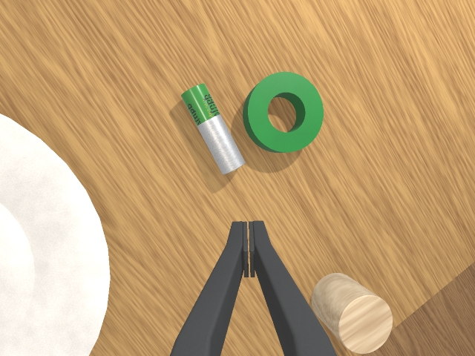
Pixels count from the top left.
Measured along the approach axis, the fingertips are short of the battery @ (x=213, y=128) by 10.6 cm.
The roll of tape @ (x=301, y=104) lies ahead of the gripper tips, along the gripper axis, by 13.3 cm.
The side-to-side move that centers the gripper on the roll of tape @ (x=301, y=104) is 4.6 cm right.
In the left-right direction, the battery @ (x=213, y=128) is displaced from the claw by 2.5 cm left.
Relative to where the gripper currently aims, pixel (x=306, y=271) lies 5.7 cm right and 10.9 cm down.
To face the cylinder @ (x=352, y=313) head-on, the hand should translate 8.2 cm right and 10.8 cm down.
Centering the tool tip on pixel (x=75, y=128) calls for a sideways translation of 13.0 cm left.
